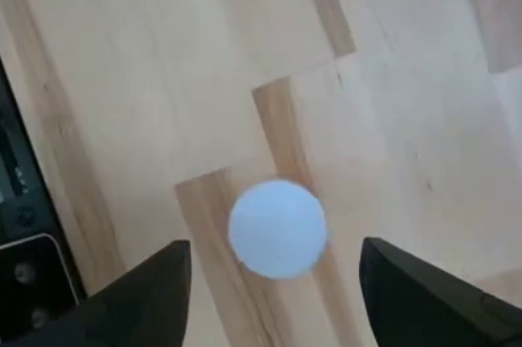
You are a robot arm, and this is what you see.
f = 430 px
the white cap breadth:
2.6 centimetres.
depth of the white cap:
11.3 centimetres.
